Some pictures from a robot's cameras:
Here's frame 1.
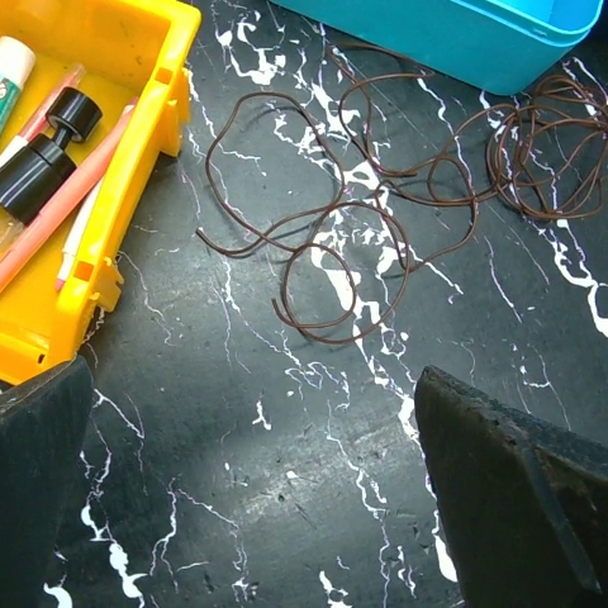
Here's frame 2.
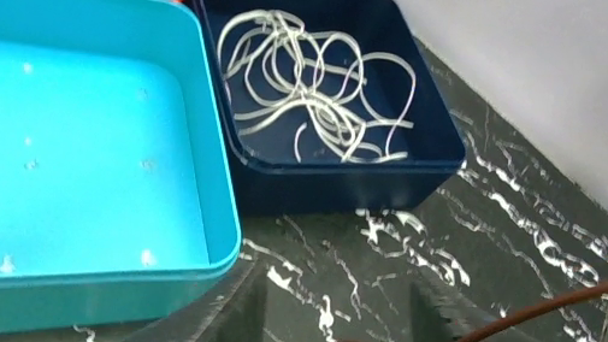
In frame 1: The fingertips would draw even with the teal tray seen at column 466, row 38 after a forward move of 22.1 centimetres.
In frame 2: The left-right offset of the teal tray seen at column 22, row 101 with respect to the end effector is 18.5 centimetres to the left.
